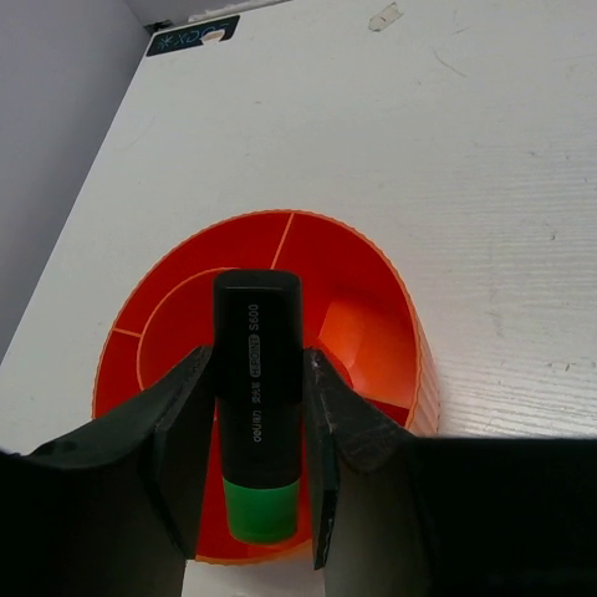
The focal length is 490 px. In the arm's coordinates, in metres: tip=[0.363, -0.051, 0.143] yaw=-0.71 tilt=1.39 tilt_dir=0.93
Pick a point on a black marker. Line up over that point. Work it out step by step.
Black marker: at (256, 301)
Spot straight below the gripper: (259, 358)
Error right in the image ~ 0.009 m
Error up in the image ~ 0.006 m
Image right, in the arm's axes = (cos(yaw), sin(yaw)) = (cos(-0.71), sin(-0.71)) = (0.758, -0.652)
Image up, in the arm's axes = (-sin(yaw), cos(yaw)) = (0.652, 0.758)
Move = error right * image right + error up * image up = 0.009 * (0.758, -0.652) + 0.006 * (0.652, 0.758) = (0.011, -0.001) m
New position = tip + move = (0.363, -0.051) + (0.011, -0.001) = (0.374, -0.052) m
Distance to move = sqrt(0.011**2 + (-0.001)**2) = 0.011 m
Lined up to begin with (within 0.02 m)? 0.011 < 0.02, so yes
